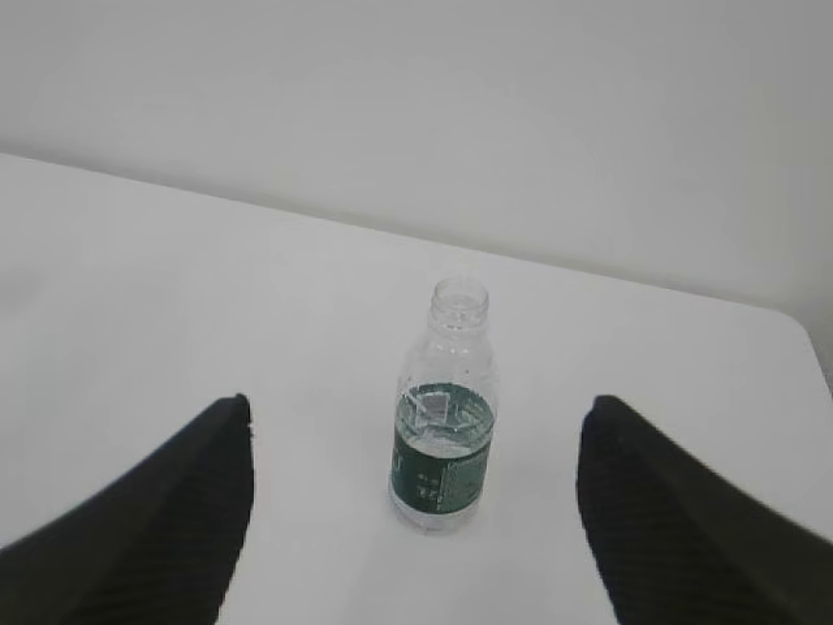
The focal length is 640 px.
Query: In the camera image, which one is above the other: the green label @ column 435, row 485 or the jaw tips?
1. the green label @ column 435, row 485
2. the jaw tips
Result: 2
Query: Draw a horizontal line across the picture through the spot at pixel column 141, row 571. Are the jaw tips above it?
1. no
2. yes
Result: 2
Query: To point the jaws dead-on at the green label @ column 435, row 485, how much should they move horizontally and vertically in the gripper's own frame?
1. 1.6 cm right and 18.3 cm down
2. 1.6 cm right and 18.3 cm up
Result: 1
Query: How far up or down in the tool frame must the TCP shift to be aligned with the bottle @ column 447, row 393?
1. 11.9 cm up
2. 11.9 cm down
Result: 2
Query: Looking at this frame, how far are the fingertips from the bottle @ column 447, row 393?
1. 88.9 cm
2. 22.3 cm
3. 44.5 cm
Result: 2
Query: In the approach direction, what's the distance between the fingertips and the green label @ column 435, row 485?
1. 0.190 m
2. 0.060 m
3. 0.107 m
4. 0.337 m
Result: 1
